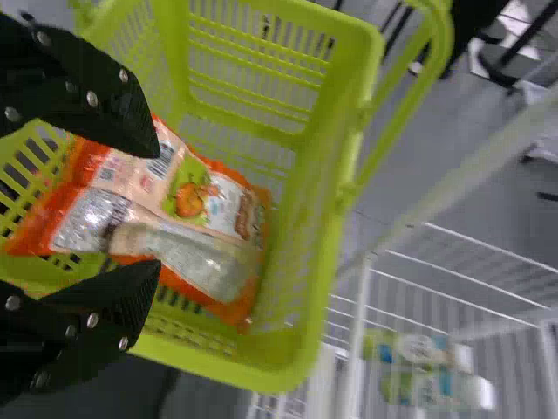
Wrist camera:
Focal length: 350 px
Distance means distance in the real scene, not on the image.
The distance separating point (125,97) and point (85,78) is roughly 2.2 cm.
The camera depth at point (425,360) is 50.2 cm.
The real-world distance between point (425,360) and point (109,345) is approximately 48.6 cm.
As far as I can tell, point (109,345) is 14.5 cm from the camera.
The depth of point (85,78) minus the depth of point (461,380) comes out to -35.9 cm.
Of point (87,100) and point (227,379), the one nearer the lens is point (87,100).
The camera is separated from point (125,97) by 12.2 cm.
